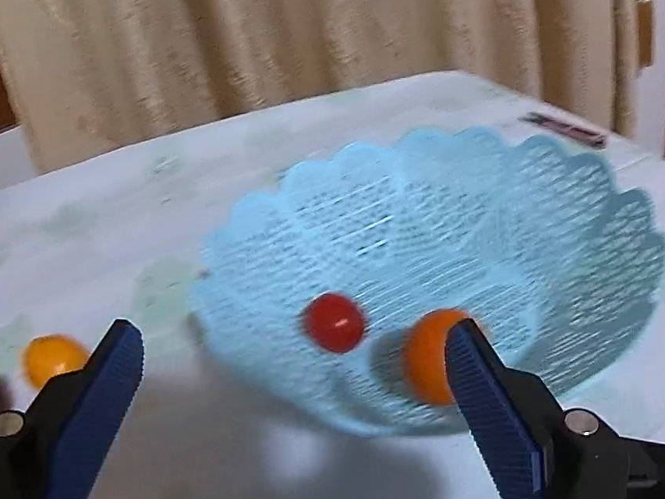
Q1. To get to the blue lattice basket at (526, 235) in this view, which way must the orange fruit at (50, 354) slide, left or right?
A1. right

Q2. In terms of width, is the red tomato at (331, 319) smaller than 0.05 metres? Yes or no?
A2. yes

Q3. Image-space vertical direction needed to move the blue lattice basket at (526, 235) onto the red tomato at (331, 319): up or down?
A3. down

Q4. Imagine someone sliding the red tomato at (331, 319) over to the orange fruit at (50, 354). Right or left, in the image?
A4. left

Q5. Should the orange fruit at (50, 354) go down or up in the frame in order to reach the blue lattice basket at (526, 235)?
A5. up

